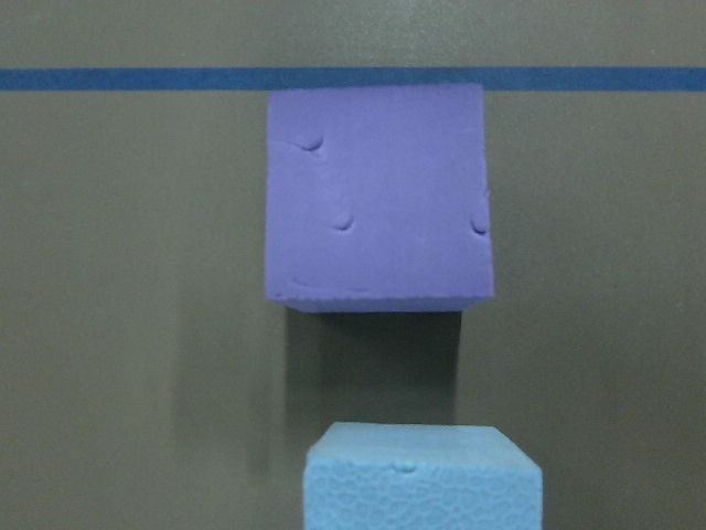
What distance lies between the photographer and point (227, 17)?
21.8 cm

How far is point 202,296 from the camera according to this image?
0.201m

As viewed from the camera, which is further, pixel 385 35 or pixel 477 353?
pixel 385 35

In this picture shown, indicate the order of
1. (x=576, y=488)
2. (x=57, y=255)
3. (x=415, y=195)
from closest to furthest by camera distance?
(x=415, y=195)
(x=576, y=488)
(x=57, y=255)

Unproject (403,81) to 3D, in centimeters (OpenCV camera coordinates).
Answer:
(2.0, -7.4, 20.8)

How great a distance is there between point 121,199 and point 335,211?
0.115 m

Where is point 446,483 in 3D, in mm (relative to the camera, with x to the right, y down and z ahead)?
(23, 54, 126)

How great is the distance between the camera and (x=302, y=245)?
0.139 meters

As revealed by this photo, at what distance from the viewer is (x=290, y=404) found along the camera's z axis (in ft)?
0.633

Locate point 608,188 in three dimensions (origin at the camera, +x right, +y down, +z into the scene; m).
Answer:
(0.098, -0.029, 0.196)

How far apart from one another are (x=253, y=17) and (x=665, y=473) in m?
0.240

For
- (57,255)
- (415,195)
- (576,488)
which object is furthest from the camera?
(57,255)

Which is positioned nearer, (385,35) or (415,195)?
(415,195)

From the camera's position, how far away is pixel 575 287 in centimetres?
19.2

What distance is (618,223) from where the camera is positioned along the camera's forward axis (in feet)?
0.636

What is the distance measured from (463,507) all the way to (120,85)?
208 millimetres

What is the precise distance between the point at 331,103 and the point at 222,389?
0.116 meters

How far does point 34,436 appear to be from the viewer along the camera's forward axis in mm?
199

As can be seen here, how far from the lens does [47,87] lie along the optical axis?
0.220 metres

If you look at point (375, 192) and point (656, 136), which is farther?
point (656, 136)

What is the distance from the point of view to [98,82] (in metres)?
0.218

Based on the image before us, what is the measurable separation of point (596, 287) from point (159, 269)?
170mm

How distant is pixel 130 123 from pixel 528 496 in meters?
0.201
